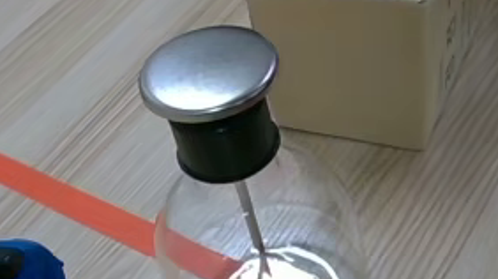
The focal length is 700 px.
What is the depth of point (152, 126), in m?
0.458
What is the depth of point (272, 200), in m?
0.275
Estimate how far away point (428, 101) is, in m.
0.378
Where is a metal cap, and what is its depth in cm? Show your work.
Pixel: (211, 73)
Edges: (142, 75), (274, 75)
Span in the image = 274 − 142 = 132 px
Real span ≈ 4.7 cm
Depth = focal length × real span / span in the image = 700 × 4.7 / 132 = 24.9 cm
